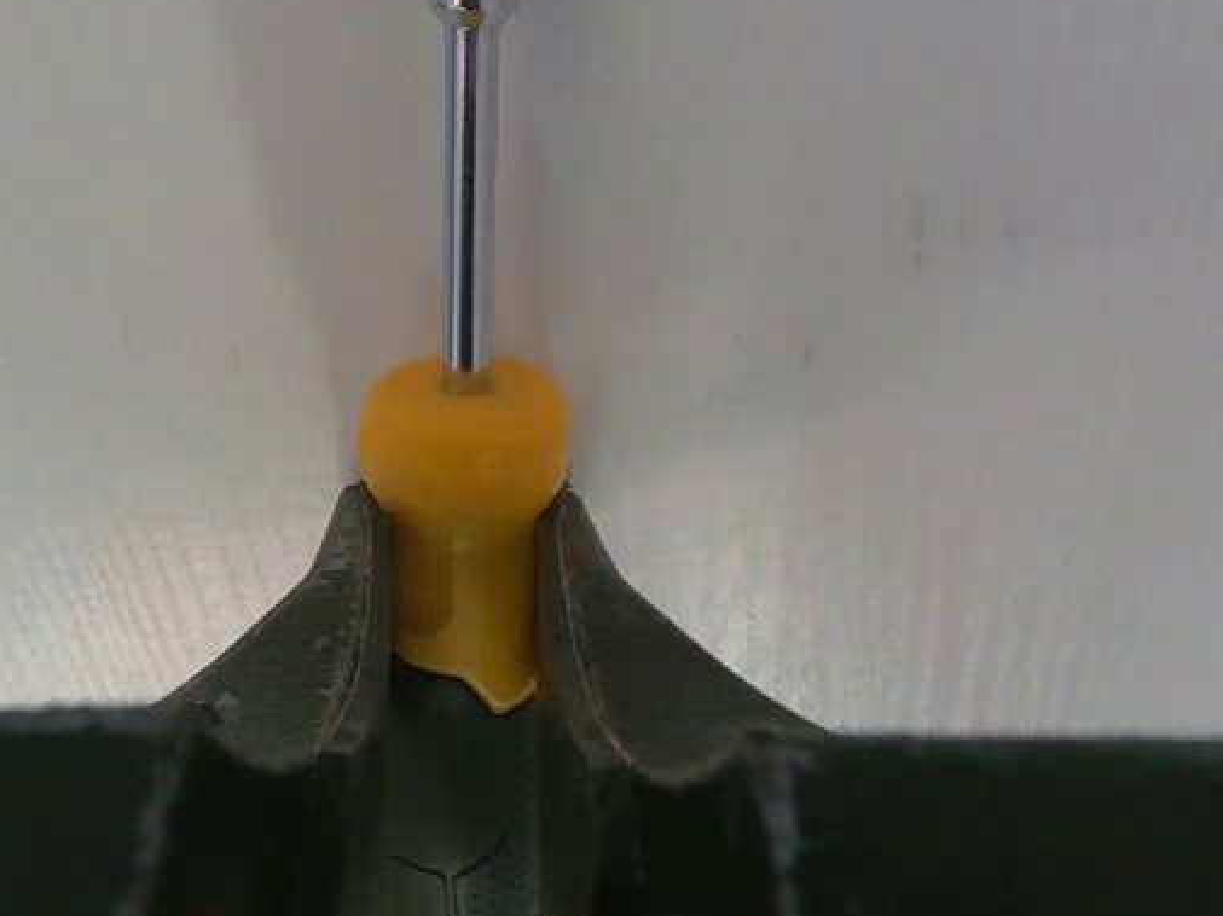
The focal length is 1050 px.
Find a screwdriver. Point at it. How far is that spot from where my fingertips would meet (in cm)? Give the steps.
Where the fingertips would meet: pixel (473, 510), depth ≈ 14.9 cm
Screwdriver: pixel (465, 414), depth ≈ 12.2 cm
Ahead = object depth − fingertip depth = 12.2 − 14.9 = -2.7 cm
Right of the fingertips ≈ -0.1 cm
Down from the fingertips ≈ -1.4 cm
Straight-line distance = √(ahead² + right² + down²) = √((-2.7)² + (-0.1)² + (-1.4)²) = 3.0 cm
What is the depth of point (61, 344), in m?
0.141
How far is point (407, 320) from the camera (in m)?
0.137
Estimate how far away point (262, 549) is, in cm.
15.5
